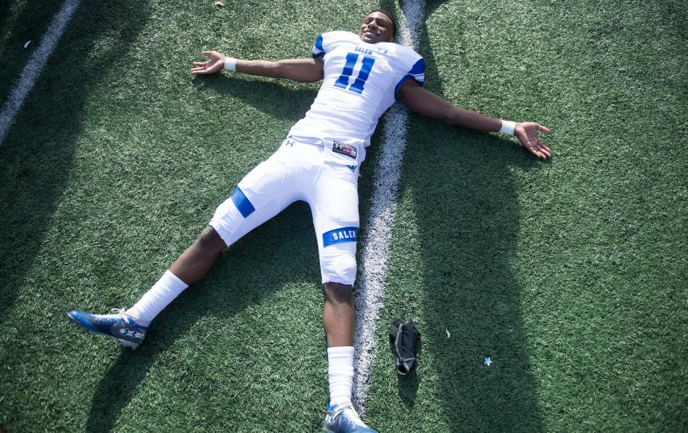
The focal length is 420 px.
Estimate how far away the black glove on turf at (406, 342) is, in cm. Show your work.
Edge pixels: (406, 320), (399, 374)
True span ≈ 36.9 cm
Apparent span = √((406 - 399)² + (374 - 320)²) = 54 px
Depth = focal length × true span / apparent span = 420 × 36.9 / 54 = 287.0 cm
